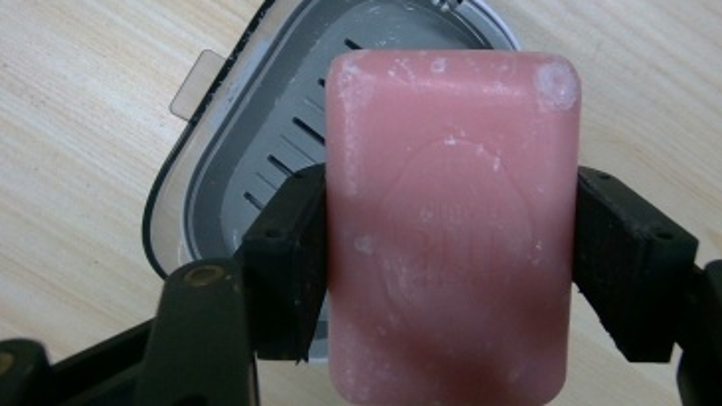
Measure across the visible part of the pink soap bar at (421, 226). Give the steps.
Real size ≈ 4.8 cm
Opposite edges: (331, 226), (572, 226)
Size in the image = 572 − 331 = 241 px
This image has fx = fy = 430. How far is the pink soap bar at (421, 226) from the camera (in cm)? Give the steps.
Depth = focal length × real size / size in the image = 430 × 4.8 / 241 = 8.6 cm
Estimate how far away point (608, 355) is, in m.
0.194
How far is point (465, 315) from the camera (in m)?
0.085
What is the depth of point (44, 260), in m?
0.189
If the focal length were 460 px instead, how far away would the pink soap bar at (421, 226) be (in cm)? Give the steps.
Depth = focal length × real size / size in the image = 460 × 4.8 / 241 = 9.2 cm
